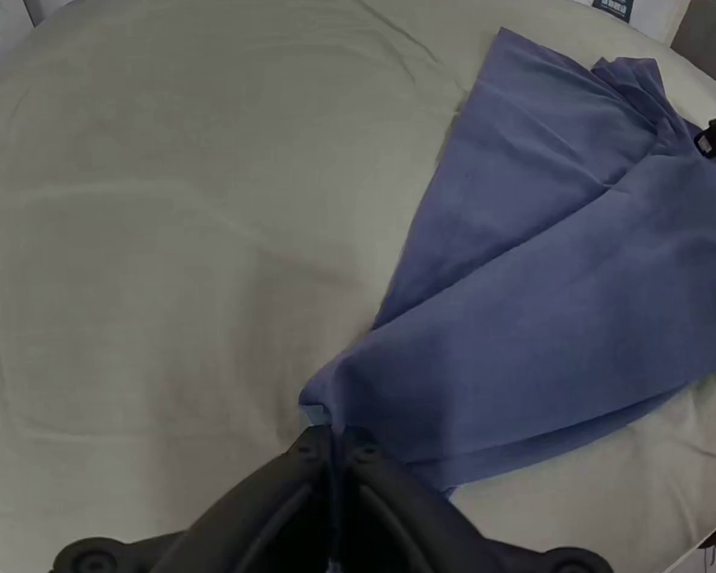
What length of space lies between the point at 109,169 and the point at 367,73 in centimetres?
19.1

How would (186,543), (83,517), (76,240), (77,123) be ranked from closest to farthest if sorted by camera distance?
(186,543)
(83,517)
(76,240)
(77,123)

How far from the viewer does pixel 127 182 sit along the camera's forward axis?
0.163 m

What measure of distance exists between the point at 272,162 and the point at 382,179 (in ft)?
0.195

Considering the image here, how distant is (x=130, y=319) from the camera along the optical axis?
130mm

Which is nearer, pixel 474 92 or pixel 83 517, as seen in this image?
pixel 83 517

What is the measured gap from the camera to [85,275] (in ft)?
0.448

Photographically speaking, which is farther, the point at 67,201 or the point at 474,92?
the point at 474,92

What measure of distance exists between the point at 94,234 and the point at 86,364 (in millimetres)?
73

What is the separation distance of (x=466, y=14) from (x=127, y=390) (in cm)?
50.8

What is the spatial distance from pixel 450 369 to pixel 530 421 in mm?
55

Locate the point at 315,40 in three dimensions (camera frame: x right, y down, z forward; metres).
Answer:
(-0.034, -0.219, 0.250)

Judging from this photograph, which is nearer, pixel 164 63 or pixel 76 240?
pixel 76 240

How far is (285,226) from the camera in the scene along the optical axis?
15.5 cm

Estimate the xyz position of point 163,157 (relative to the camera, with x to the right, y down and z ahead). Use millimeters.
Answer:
(-114, -77, 172)

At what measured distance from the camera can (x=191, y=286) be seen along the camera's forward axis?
0.140 m

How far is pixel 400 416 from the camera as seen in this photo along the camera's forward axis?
0.445 ft

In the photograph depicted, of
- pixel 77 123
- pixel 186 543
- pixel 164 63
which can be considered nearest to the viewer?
pixel 186 543

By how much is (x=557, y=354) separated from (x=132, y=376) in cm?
20.3

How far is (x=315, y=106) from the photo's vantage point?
19.7 centimetres

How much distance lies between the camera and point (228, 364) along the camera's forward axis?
0.429ft

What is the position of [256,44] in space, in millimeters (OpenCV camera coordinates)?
(-87, -215, 245)

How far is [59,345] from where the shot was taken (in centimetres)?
12.0
